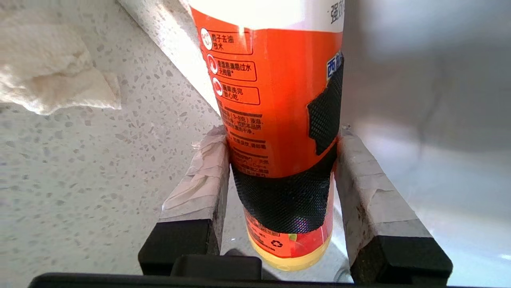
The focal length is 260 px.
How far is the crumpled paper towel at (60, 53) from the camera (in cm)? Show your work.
Physical span ≈ 4.9 cm
Opposite edges: (60, 21), (60, 108)
Span in pixels = 108 − 21 = 87 px
Depth = focal length × physical span ÷ span in pixels = 260 × 4.9 ÷ 87 = 14.6 cm
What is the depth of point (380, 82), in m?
0.183
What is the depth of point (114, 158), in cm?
18.5
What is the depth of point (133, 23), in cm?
18.3
